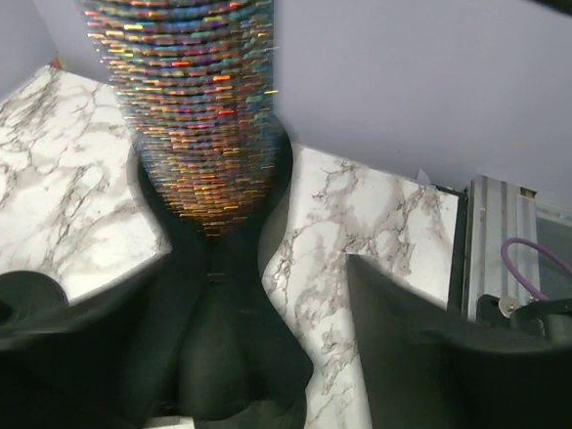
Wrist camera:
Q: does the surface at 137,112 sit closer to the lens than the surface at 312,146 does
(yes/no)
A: yes
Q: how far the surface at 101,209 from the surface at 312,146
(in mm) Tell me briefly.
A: My estimate is 338 millimetres.
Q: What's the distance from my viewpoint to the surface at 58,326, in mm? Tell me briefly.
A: 77 millimetres or so.
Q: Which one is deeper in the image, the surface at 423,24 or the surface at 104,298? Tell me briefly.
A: Farther: the surface at 423,24
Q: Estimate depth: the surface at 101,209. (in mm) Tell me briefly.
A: Looks like 493 millimetres.
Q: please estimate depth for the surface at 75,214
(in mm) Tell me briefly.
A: It's roughly 485 millimetres from the lens.
